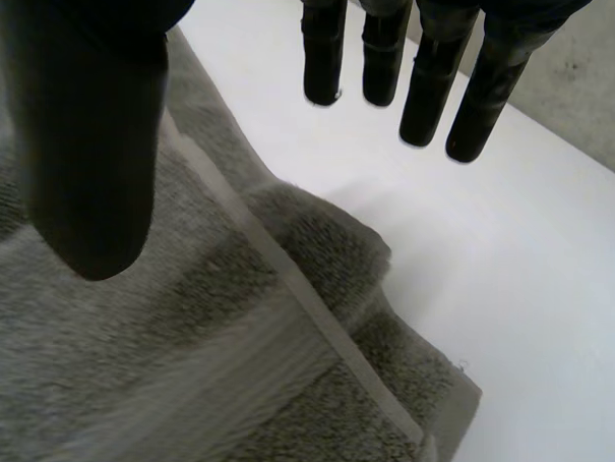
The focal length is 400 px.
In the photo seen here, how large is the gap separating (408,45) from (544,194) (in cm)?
31.8

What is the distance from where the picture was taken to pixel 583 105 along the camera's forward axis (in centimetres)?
50.4

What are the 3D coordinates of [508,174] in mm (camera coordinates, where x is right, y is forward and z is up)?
(222, 437, 62)

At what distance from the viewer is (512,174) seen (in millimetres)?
440

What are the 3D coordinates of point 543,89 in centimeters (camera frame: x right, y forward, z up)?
(31.5, 52.7, 19.0)

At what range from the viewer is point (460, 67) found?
1.928ft

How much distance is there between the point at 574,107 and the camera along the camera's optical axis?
51.2cm

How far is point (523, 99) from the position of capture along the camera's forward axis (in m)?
0.548

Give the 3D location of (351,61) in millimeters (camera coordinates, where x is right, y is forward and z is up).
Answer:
(58, 526, 224)

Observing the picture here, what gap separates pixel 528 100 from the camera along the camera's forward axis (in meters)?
0.545

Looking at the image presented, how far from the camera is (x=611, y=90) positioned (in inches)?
18.93

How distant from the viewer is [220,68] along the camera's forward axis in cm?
44.5

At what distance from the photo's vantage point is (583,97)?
0.501 metres

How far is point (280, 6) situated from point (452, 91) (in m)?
0.279
